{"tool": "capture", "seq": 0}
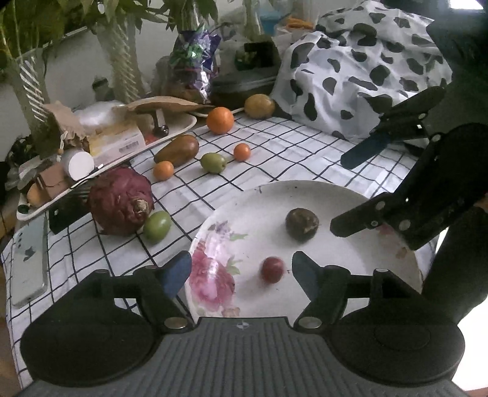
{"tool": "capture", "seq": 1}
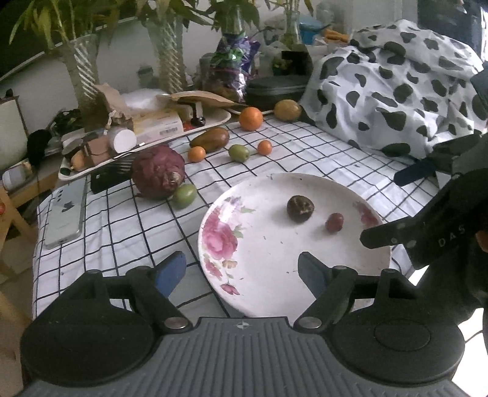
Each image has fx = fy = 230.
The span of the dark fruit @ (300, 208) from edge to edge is 3 cm.
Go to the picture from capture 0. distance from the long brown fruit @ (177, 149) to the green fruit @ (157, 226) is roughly 15 cm
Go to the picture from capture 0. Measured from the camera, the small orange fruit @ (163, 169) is 31 cm away.
